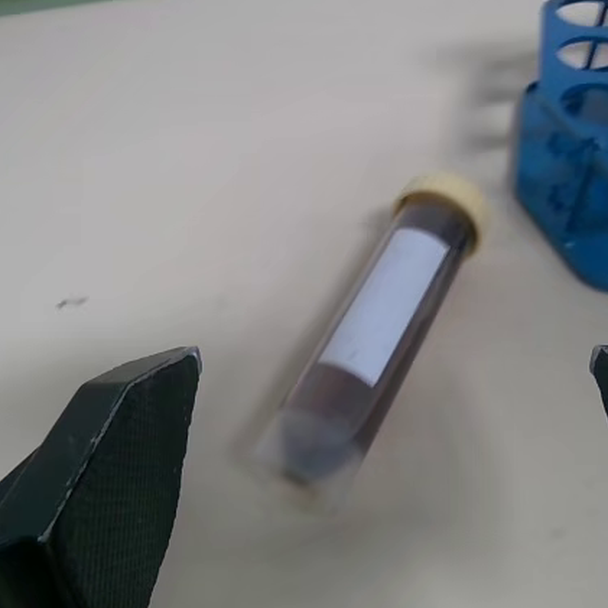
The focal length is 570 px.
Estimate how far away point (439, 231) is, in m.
0.18
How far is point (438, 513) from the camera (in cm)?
14.6
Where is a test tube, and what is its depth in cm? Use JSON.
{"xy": [312, 448], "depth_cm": 14.3}
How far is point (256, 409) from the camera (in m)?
0.17
